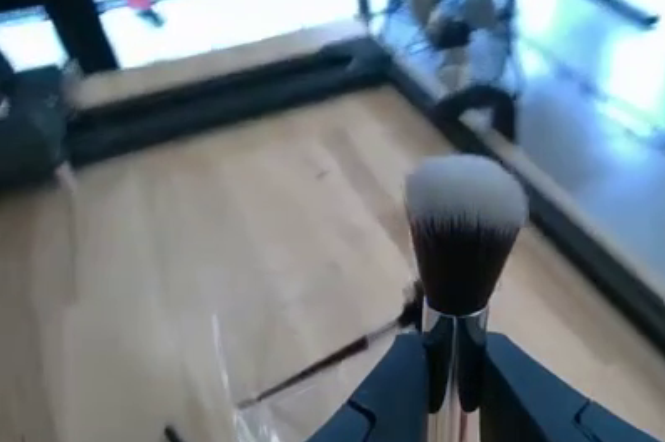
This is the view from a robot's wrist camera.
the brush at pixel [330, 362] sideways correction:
5.5cm left
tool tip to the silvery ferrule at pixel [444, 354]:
1.4cm
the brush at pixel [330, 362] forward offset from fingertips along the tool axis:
18.3cm
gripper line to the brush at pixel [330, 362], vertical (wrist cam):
11.2cm down
